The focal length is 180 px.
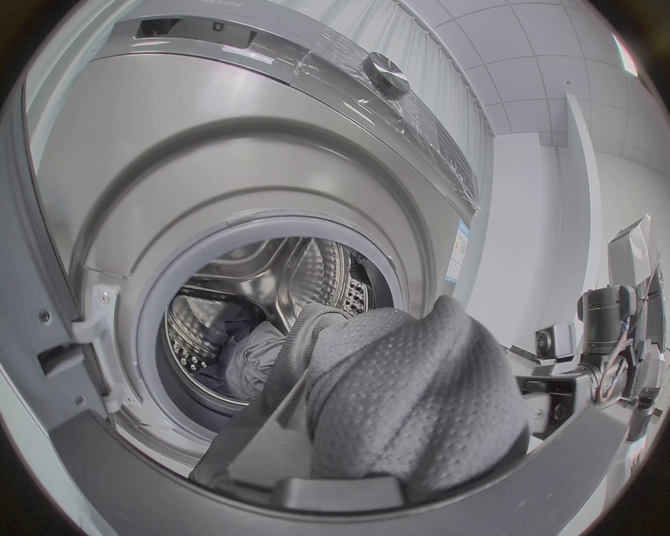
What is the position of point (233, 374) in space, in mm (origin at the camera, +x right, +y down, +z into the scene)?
(-206, 219, 308)

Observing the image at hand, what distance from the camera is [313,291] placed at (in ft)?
1.71

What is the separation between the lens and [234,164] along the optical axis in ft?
0.36

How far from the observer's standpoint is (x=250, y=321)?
0.42 metres

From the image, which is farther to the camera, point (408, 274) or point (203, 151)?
point (408, 274)

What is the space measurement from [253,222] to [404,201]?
0.538ft

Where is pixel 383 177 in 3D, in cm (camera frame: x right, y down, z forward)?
(5.1, -9.3, 17.3)

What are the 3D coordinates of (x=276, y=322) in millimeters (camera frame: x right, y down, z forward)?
(-148, 142, 448)

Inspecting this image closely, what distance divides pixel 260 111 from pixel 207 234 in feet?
0.32

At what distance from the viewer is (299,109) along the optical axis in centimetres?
11.2

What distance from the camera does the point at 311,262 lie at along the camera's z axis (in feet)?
1.65

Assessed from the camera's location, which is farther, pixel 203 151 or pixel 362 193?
pixel 362 193

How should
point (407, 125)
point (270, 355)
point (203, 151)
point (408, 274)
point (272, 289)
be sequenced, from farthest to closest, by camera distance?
1. point (272, 289)
2. point (270, 355)
3. point (408, 274)
4. point (407, 125)
5. point (203, 151)

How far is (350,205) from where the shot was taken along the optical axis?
0.17m

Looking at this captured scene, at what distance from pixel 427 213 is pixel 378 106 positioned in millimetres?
142

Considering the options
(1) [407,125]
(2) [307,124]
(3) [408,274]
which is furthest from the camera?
(3) [408,274]

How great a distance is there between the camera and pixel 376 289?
0.25 metres

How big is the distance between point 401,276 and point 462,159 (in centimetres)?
24.7

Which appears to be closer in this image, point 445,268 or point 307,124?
point 307,124

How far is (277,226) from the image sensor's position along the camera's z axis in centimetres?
13.2

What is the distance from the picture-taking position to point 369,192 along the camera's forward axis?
17.2cm

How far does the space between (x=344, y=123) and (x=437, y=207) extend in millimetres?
168

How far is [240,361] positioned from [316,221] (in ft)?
1.11
